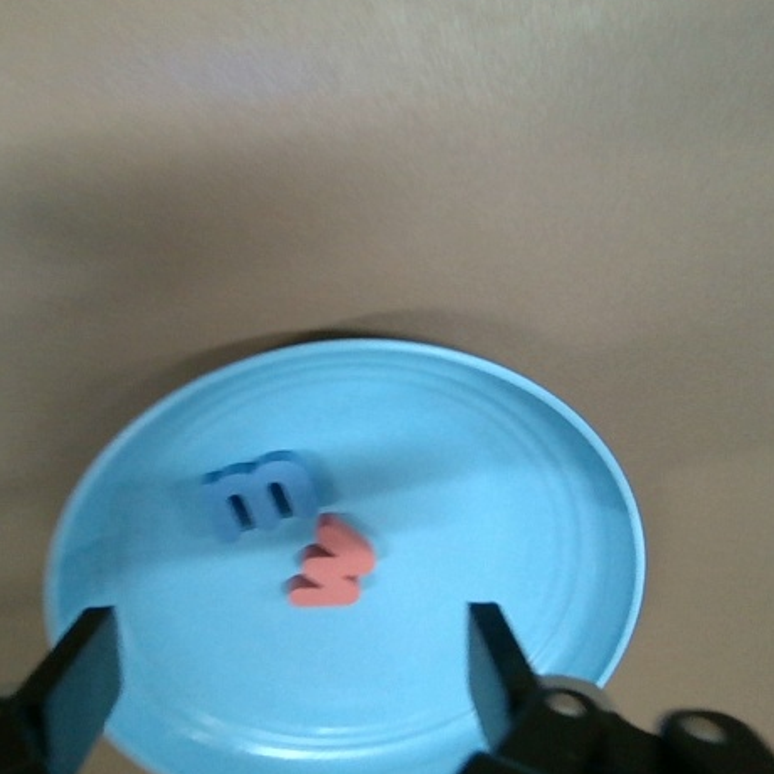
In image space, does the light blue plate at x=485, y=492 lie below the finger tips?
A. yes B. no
B
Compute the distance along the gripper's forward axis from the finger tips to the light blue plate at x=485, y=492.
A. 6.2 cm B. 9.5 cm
A
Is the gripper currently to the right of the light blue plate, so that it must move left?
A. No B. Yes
A
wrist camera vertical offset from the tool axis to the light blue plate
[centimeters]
1.4 cm up
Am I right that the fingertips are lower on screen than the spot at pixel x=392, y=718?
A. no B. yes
A
